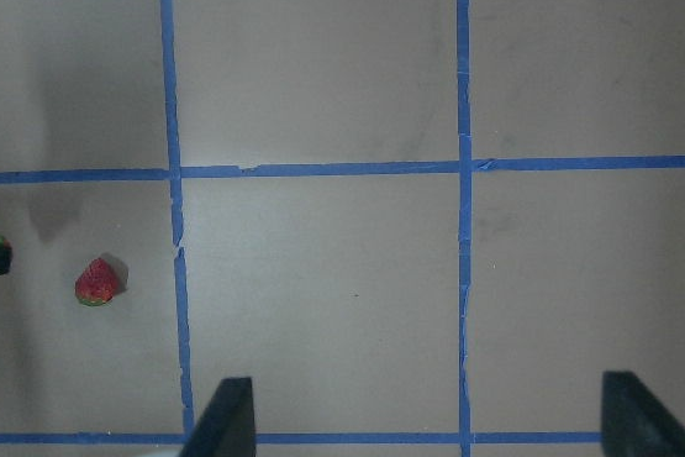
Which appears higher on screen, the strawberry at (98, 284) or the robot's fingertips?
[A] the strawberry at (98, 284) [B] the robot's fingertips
[A]
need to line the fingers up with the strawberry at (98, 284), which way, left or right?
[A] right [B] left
[B]
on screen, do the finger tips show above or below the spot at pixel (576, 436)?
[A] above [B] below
[A]
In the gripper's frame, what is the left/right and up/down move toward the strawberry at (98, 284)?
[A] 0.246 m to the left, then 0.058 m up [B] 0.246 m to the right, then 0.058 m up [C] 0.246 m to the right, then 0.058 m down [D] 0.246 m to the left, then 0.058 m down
[D]
